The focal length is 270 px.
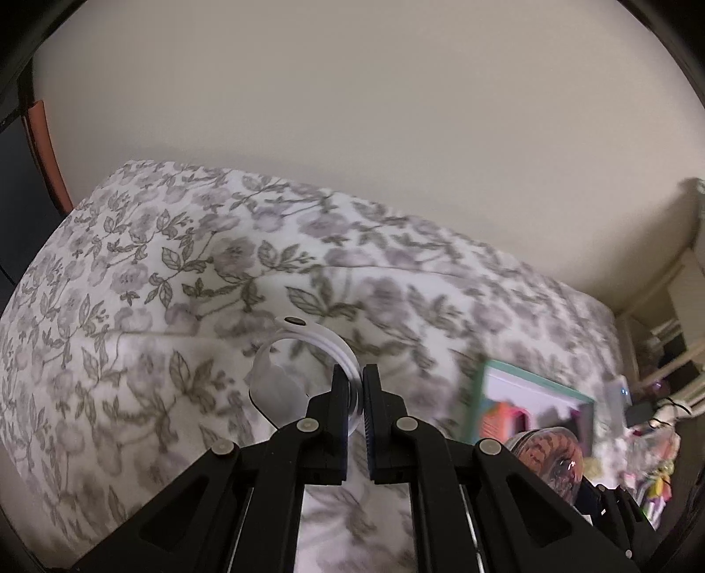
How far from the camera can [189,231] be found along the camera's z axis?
0.35 metres

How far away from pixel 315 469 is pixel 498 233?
48.2 cm

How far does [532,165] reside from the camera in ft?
1.03

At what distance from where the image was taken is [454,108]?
293 mm

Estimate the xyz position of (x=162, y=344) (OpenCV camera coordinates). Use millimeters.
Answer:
(-215, 47, 252)

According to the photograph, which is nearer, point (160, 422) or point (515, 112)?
point (160, 422)

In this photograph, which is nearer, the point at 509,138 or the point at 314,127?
the point at 509,138

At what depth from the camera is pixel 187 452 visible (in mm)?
202

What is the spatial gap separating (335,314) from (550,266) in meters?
0.44

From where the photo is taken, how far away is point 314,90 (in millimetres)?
322

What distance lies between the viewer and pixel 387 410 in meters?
0.09

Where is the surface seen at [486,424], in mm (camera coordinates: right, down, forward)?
(143, 129, 240)

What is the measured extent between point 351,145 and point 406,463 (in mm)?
437

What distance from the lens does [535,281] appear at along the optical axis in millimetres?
403

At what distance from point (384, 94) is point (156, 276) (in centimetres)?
41.4

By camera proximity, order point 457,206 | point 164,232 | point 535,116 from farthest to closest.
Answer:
point 457,206 → point 164,232 → point 535,116

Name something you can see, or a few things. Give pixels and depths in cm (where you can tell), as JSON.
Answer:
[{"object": "soft floral bedspread", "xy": [185, 247], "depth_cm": 33.2}, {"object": "round white threaded lid", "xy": [308, 340]}]

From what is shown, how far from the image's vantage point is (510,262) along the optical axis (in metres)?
0.41
